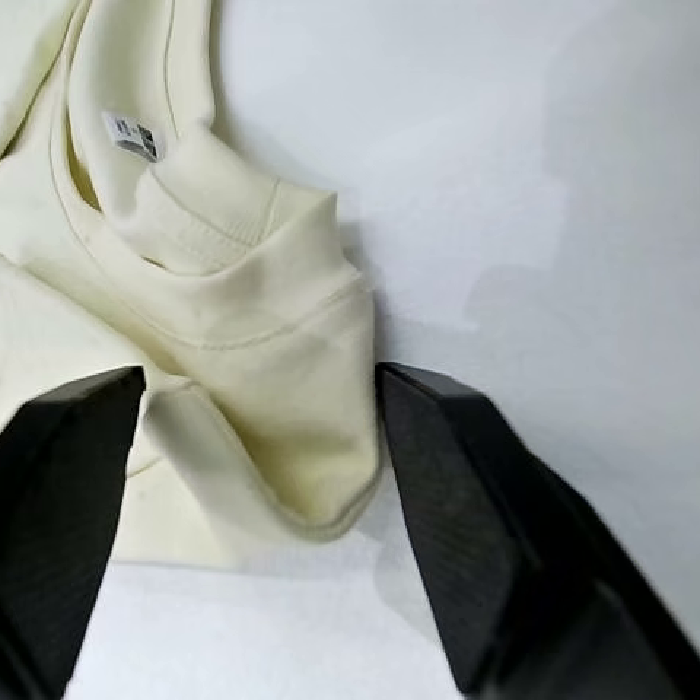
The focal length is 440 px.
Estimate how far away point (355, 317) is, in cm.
8.9
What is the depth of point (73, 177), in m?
0.15
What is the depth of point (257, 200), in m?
0.10
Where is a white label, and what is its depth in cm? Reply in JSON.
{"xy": [134, 134], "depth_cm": 12.4}
